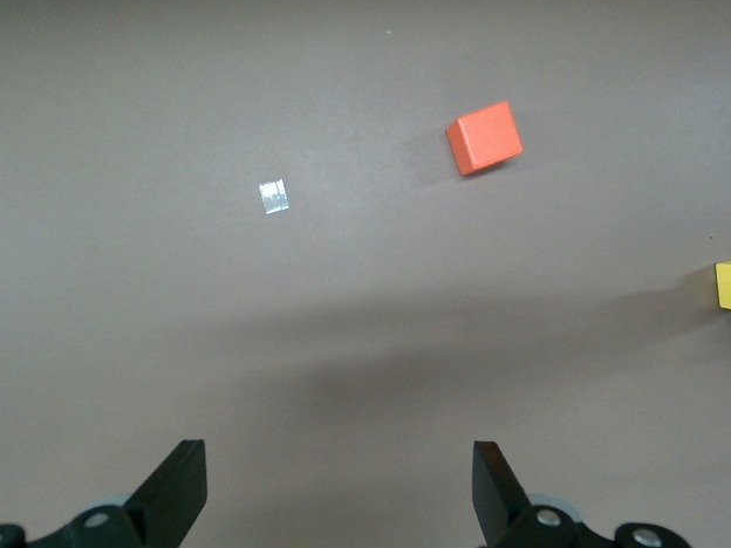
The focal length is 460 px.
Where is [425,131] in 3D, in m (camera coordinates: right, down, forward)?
(0.061, -0.143, 0.457)

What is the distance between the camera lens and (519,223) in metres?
0.47

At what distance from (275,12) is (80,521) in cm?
45.9

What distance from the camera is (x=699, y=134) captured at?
470 millimetres

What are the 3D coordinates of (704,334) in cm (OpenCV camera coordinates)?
(37.4, 6.7, 49.2)

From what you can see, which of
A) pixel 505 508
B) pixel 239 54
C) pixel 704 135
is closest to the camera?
pixel 505 508

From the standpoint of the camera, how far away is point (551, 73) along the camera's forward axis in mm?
457

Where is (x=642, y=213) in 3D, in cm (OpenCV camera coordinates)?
(29.3, -6.4, 47.5)

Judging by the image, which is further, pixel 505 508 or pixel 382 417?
pixel 382 417

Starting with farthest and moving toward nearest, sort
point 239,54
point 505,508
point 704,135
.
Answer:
point 704,135 → point 239,54 → point 505,508

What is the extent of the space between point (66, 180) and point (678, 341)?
0.66 m

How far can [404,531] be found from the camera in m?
0.49

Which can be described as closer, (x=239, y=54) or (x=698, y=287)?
(x=239, y=54)

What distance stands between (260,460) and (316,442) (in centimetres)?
6.3

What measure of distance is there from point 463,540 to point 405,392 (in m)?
0.18

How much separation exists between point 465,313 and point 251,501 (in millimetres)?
306

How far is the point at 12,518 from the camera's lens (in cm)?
47.3

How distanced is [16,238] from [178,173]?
0.563 ft

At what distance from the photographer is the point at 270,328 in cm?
46.7

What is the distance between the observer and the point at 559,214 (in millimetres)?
471

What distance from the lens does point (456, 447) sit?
0.49 metres

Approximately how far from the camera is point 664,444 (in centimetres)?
50.0

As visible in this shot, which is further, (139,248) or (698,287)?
(698,287)
